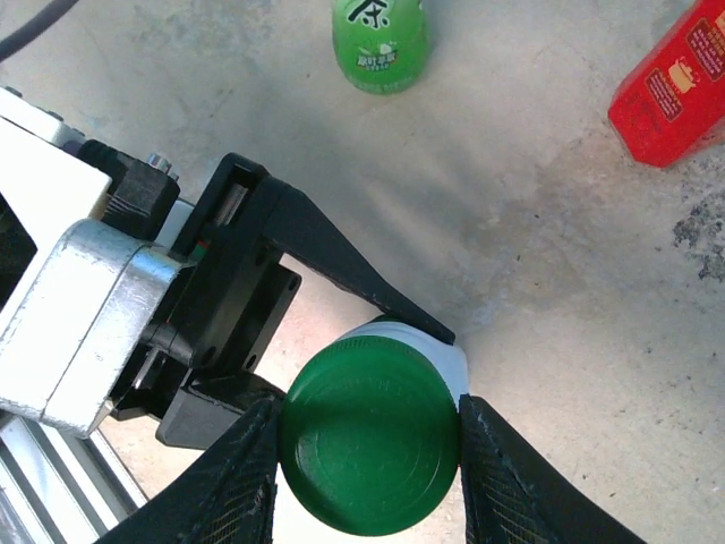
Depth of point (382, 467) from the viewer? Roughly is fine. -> 9 cm
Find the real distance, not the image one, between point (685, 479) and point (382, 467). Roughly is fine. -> 27 cm
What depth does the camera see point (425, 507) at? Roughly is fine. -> 9 cm
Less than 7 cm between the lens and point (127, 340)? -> no
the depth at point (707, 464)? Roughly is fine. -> 26 cm
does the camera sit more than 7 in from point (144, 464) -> yes
